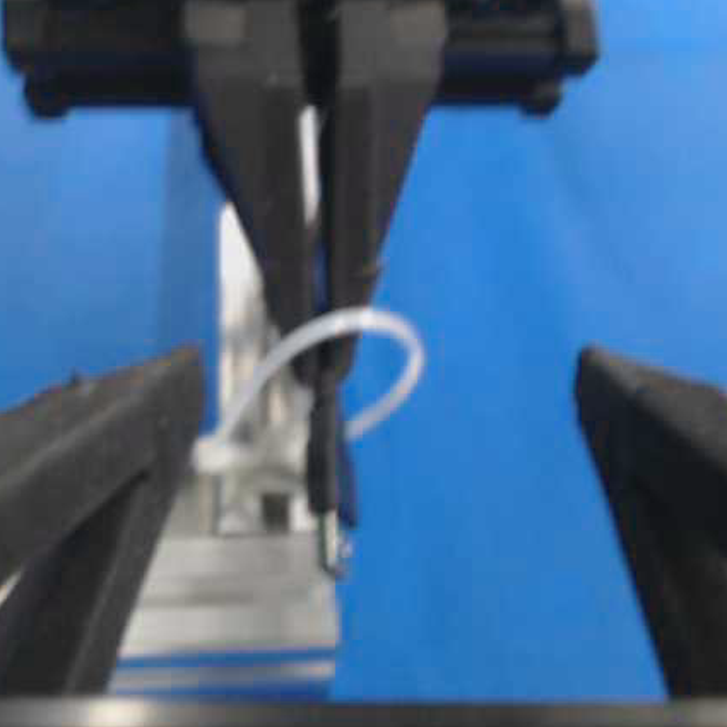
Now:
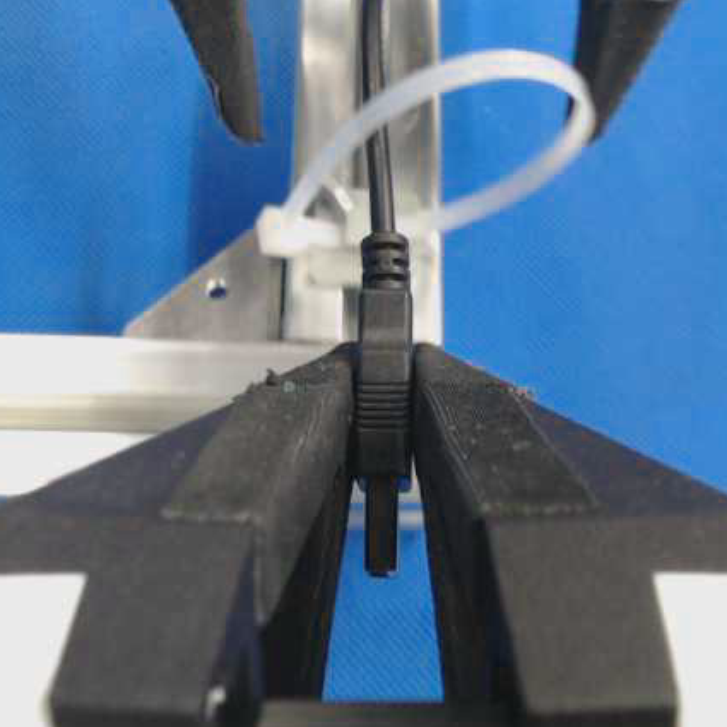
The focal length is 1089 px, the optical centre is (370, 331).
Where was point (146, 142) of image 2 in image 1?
hidden
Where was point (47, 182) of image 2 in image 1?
hidden
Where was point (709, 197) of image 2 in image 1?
[541, 412]
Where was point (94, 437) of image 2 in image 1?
hidden
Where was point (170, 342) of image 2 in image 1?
hidden
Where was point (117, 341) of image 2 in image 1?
hidden
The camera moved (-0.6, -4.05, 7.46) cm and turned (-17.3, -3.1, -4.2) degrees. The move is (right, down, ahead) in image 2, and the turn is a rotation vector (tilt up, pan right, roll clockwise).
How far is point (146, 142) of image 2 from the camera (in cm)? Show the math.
In image 1: hidden, so can't triangulate
Depth ~ 24.4 cm
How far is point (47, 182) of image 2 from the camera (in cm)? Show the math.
In image 1: hidden, so can't triangulate
Depth ~ 23.8 cm
